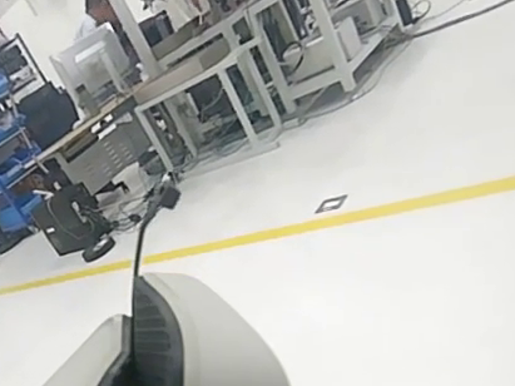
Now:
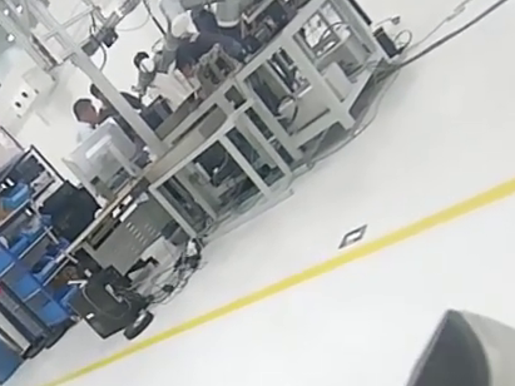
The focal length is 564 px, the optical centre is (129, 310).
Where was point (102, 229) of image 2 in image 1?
[78, 143]
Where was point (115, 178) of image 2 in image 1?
[101, 91]
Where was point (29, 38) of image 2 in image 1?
out of view
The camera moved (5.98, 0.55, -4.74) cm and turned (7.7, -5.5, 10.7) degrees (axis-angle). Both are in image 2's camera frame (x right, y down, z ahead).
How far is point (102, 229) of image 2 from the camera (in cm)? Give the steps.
In image 1: (78, 143)
Lens distortion: small
Without the rotation = (78, 143) rotated by (-7.7, 5.5, -10.7) degrees = (111, 230)
Parallax in x = 111 - 102 = 9 px, too small to triangulate
Depth by eye: about 439.2 cm
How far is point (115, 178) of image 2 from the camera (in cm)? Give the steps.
In image 1: (101, 91)
Lens distortion: small
Without the rotation = (101, 91) rotated by (-7.7, 5.5, -10.7) degrees = (123, 178)
Parallax in x = 123 - 115 = 8 px, too small to triangulate
Depth by eye: about 446.9 cm
